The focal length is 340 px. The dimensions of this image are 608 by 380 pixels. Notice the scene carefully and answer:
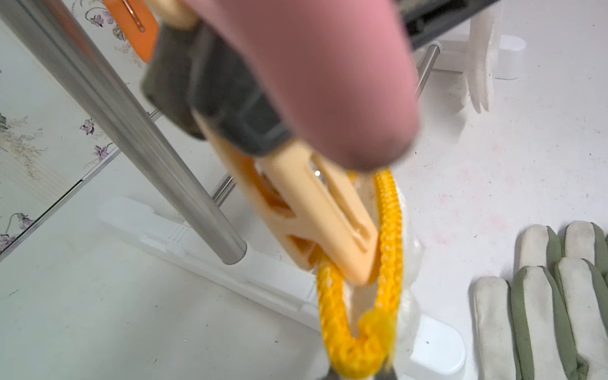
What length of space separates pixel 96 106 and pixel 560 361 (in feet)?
1.067

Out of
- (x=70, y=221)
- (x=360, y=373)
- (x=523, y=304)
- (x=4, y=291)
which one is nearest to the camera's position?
(x=360, y=373)

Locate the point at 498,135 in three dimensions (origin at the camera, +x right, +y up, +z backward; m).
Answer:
(0.231, 0.060, -0.366)

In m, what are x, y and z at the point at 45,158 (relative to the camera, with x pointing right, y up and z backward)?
(-0.344, 0.044, -0.529)

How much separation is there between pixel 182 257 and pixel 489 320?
28.1cm

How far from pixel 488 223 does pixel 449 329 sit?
0.126 meters

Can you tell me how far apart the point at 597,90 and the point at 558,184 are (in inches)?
6.34

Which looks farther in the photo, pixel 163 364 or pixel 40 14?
pixel 163 364

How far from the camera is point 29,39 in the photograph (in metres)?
0.160

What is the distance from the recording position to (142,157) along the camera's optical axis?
211 mm

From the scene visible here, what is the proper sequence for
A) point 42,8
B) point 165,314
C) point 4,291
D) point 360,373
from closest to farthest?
point 360,373 → point 42,8 → point 165,314 → point 4,291

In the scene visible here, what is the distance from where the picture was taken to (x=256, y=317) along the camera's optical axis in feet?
1.093

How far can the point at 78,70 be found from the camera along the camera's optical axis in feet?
0.566

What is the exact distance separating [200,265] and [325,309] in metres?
0.288

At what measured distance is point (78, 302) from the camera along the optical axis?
1.330 ft

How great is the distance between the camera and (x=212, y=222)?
0.266 m

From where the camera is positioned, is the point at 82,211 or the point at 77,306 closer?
the point at 77,306

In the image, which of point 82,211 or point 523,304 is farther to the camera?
point 82,211

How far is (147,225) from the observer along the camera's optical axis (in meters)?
0.379

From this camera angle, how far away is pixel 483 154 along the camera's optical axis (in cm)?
35.7

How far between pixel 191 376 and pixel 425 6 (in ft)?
1.095

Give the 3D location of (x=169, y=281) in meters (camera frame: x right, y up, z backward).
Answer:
(-0.132, -0.086, -0.386)

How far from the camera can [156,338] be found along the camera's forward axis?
0.352m
